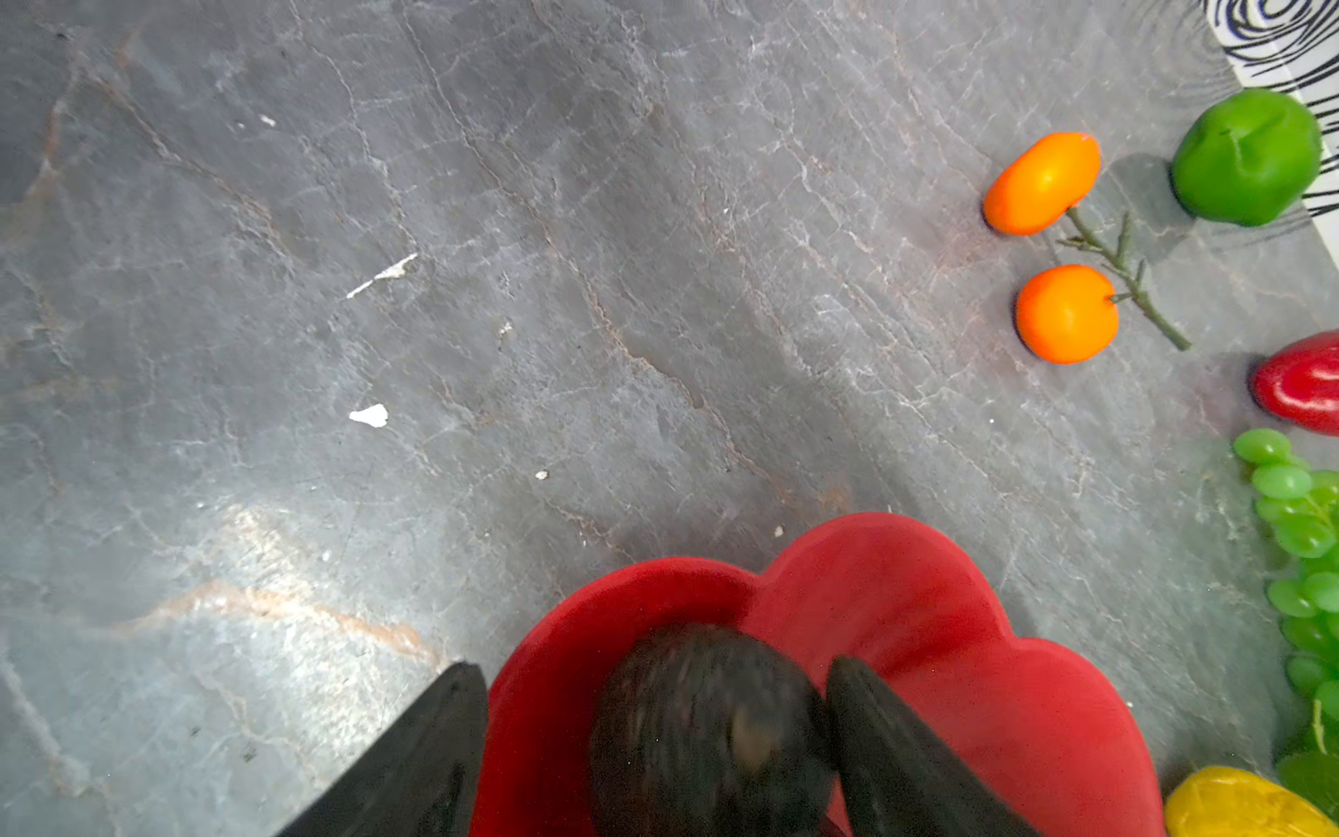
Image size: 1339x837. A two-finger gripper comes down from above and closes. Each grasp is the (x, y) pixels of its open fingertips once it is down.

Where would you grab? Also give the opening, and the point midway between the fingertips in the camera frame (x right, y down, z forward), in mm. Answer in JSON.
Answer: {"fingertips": [[1003, 250], [1059, 235]], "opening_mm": 41, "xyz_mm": [184, -78, 228]}

